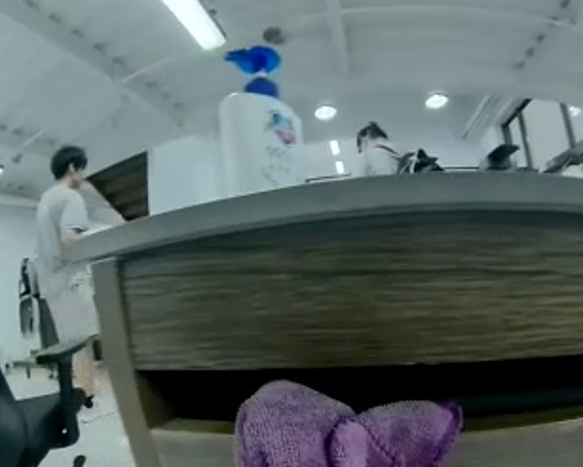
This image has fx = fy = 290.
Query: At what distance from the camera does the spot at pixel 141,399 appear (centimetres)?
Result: It's roughly 11cm from the lens.
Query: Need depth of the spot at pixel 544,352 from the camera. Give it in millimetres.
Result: Looks like 77mm.
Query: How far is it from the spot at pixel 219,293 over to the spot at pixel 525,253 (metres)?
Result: I get 0.11m.
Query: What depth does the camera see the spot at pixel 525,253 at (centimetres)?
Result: It's 9cm away.
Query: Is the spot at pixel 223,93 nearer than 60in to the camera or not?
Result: nope
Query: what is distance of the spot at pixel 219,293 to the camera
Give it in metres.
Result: 0.11m, roughly.
